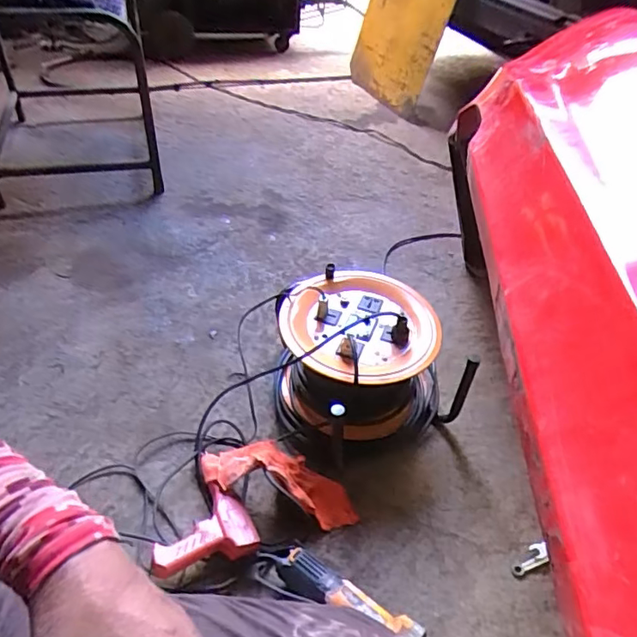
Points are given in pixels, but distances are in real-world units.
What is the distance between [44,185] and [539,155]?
160.1 centimetres

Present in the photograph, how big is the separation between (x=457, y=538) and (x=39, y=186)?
1.586 m

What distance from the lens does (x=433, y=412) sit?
1.055 metres

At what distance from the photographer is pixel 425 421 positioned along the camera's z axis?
1.036 m

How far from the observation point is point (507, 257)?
56.0 centimetres

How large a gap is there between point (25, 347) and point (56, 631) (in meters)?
1.031

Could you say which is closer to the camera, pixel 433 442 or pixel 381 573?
pixel 381 573

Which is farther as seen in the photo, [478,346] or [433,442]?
[478,346]

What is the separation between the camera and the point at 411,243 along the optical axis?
1524 millimetres

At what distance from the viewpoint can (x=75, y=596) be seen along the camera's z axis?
0.280m

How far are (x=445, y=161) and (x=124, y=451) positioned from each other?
150.4 centimetres

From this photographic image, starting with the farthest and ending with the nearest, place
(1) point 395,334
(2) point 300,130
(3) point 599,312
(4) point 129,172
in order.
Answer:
(2) point 300,130 > (4) point 129,172 > (1) point 395,334 > (3) point 599,312

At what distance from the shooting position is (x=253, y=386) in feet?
3.520

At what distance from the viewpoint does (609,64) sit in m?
1.206

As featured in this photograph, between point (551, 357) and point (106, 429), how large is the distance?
0.839m

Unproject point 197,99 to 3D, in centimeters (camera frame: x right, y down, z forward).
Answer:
(-56.4, -101.8, 250.6)

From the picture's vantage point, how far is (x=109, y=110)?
2.339 m

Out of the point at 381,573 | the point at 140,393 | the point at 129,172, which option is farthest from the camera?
the point at 129,172

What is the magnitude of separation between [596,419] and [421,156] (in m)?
1.828

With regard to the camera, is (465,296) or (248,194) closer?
(465,296)

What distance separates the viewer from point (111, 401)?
105.7cm

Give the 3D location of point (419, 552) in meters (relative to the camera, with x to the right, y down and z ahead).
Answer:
(0.160, 0.372, 0.859)

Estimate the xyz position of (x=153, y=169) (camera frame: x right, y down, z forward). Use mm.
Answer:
(-512, -462, 1675)
